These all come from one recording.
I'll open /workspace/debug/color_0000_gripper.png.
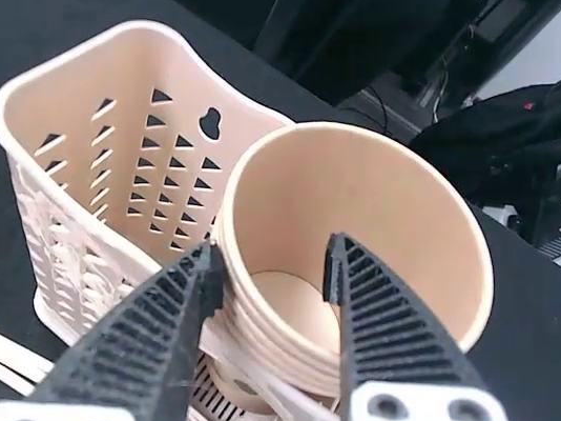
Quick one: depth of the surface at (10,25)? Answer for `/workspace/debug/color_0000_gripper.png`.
The photo places the surface at (10,25) at a depth of 33.9 cm.

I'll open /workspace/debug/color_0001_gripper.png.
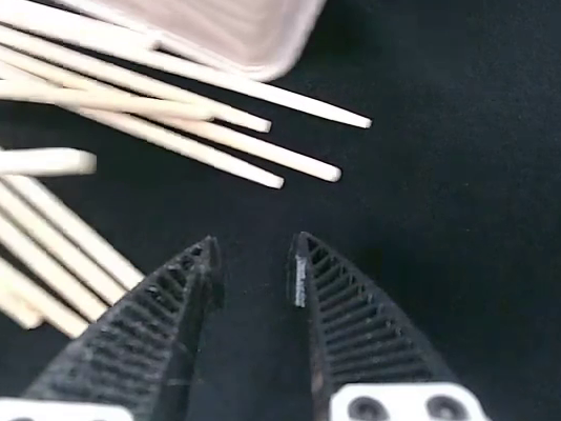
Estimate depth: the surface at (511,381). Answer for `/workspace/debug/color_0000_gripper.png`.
The distance from the camera to the surface at (511,381) is 34.6 cm.

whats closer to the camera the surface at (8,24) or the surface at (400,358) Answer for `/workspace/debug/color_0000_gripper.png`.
Of the surface at (400,358) and the surface at (8,24), the one nearer the lens is the surface at (400,358).

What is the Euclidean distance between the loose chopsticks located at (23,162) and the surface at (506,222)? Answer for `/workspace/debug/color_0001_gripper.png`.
The loose chopsticks located at (23,162) and the surface at (506,222) sit about 17.8 cm from each other.

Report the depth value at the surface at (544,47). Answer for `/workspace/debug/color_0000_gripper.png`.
Looking through the camera, the surface at (544,47) is about 124.7 cm away.

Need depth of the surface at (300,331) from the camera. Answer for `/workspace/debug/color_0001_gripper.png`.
The surface at (300,331) sits 16.7 cm from the camera.

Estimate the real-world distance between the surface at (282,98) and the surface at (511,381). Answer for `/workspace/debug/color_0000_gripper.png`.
As the crow flies, the surface at (282,98) to the surface at (511,381) is 27.8 cm.

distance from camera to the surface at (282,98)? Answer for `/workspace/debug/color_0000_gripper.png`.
The camera's distance to the surface at (282,98) comes out to 41.6 cm.

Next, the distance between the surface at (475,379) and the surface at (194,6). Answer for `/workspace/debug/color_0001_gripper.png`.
Measured in 3D, the distance from the surface at (475,379) to the surface at (194,6) is 15.7 cm.

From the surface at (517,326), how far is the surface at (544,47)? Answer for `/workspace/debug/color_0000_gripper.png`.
The Euclidean distance from the surface at (517,326) to the surface at (544,47) measures 112.5 cm.

